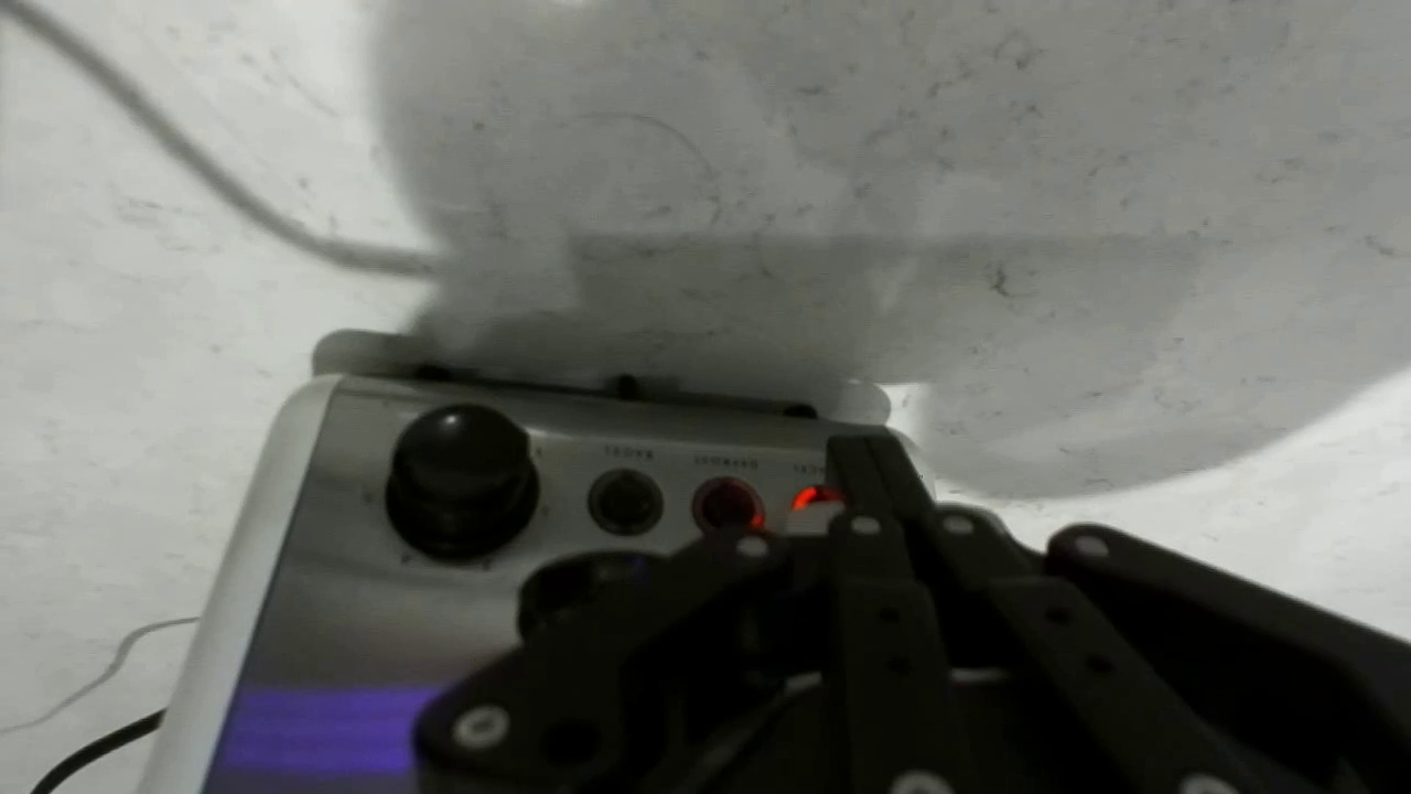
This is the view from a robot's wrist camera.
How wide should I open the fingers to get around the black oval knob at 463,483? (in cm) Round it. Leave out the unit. 3
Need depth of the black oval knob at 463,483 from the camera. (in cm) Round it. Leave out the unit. 15
